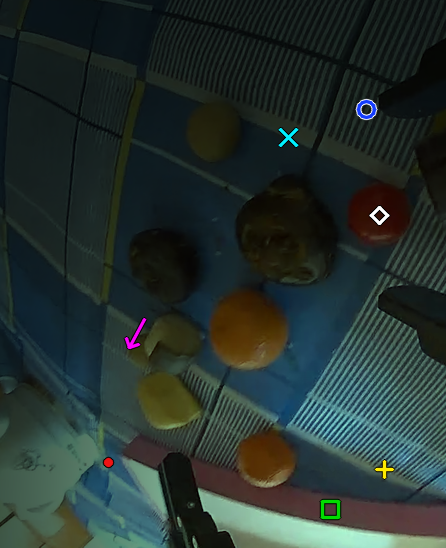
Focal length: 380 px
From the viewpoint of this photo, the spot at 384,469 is 20.8 centimetres away.
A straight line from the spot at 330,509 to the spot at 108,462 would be 32.6 centimetres long.
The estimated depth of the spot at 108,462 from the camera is 44.7 centimetres.
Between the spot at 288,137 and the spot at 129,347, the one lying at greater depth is the spot at 129,347.
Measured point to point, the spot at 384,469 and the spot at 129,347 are 19.0 centimetres apart.
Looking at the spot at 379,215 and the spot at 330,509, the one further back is the spot at 330,509.
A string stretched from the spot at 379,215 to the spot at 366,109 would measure 4.6 centimetres.
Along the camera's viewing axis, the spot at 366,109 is 13.5 centimetres out.
